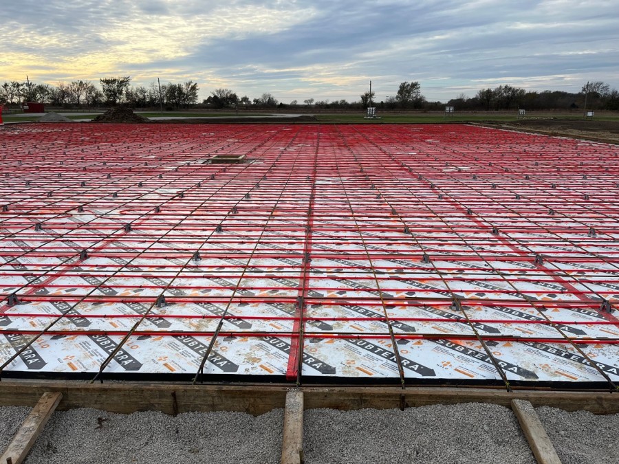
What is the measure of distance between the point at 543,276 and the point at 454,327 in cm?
185

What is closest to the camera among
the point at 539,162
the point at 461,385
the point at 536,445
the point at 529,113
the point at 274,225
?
the point at 536,445

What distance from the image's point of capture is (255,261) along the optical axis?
561cm

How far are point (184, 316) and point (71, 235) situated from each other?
345cm

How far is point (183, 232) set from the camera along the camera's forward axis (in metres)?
6.69

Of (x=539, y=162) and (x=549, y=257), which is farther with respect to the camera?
(x=539, y=162)

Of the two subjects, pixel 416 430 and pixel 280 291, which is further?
pixel 280 291

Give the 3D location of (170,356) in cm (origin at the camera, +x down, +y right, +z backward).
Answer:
(106, -118, -363)

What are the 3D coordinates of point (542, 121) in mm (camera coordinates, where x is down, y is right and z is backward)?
(-9284, 19518, -35594)

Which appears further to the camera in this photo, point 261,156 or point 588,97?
point 588,97

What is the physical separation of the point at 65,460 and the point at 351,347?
7.42 feet

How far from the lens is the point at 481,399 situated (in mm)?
3176

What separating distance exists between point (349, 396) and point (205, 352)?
1283mm

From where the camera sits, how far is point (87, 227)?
6.90 meters

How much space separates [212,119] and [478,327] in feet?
121

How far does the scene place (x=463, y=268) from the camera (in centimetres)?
539

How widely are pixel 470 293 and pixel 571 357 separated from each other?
50.1 inches

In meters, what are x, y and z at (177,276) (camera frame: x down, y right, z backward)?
(0.54, -1.59, -5.12)

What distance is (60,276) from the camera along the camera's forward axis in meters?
5.14

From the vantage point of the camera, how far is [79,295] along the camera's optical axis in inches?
184

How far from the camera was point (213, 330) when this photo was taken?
4.00 m

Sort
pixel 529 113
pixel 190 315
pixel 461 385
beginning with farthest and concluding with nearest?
pixel 529 113 > pixel 190 315 > pixel 461 385

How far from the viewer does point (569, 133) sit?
71.8 feet
